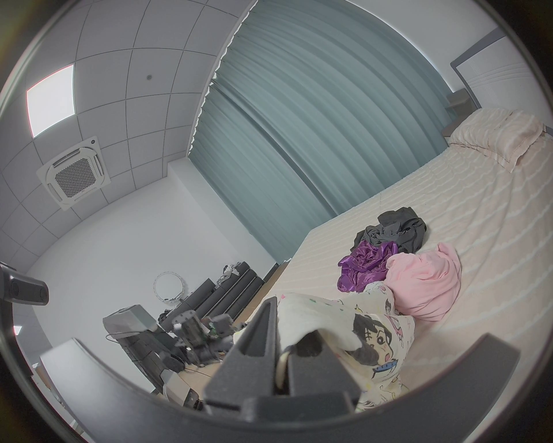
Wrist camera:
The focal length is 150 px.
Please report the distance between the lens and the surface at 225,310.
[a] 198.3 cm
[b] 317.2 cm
[a]
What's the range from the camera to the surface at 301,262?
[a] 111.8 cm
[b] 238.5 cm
[a]
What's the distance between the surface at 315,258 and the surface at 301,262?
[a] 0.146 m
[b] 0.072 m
[a]
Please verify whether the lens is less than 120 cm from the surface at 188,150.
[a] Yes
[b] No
[b]
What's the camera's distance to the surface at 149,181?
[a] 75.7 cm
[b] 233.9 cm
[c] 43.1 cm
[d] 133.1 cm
[b]
